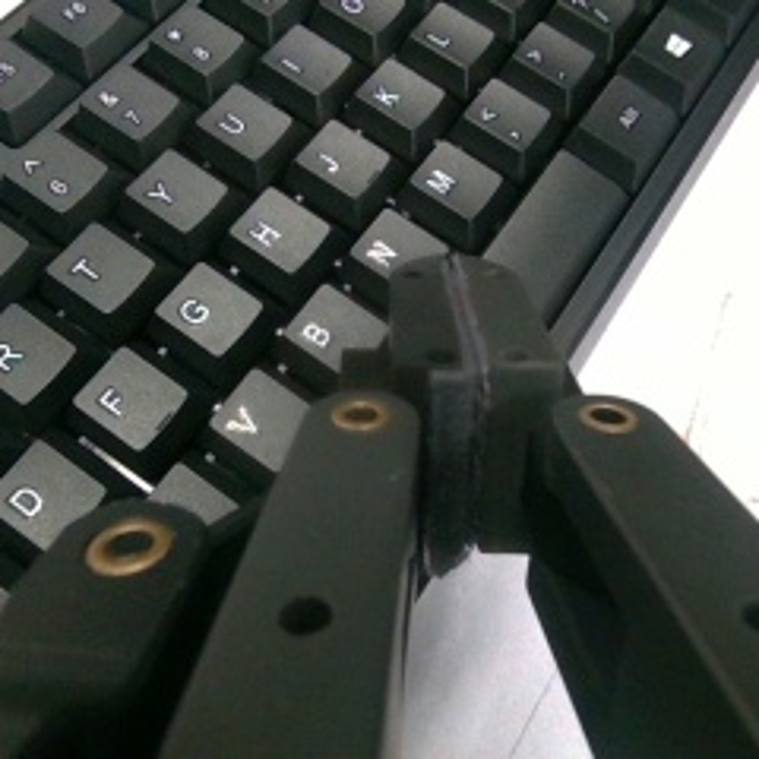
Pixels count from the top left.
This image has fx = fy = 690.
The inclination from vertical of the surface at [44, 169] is 89 degrees.
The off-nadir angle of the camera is 20 degrees.
